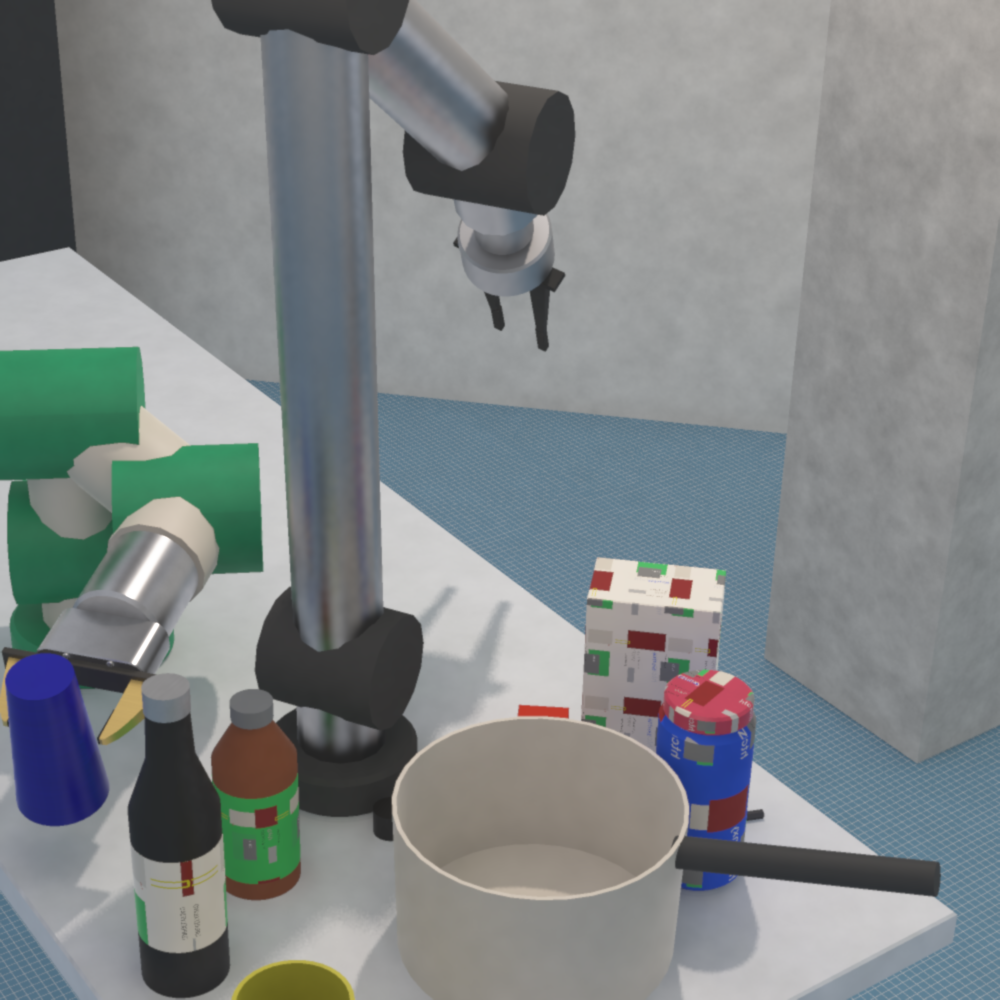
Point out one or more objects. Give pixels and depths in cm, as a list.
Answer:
- bottle (257, 800): 137.3 cm
- cup (52, 743): 133.8 cm

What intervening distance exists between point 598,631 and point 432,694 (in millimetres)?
224

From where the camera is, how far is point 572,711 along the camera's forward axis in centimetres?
162.8

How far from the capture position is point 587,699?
1505mm

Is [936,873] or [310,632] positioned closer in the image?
[936,873]

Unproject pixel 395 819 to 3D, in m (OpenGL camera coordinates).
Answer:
(-0.069, -0.212, -1.315)

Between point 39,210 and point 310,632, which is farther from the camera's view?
point 39,210

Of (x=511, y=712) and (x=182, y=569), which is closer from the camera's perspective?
(x=182, y=569)

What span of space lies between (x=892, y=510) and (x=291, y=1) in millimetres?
1670

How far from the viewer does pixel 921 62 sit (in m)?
2.44

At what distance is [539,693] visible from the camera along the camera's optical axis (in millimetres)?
1650

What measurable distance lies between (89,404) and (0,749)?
0.938ft

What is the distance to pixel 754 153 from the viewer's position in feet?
11.33

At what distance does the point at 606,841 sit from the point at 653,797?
0.07 m

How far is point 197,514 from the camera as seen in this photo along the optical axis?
1.51 meters

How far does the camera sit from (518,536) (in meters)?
3.34

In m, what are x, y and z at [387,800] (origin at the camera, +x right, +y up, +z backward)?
(-0.084, -0.225, -1.485)

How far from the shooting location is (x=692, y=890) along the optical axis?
1.43m
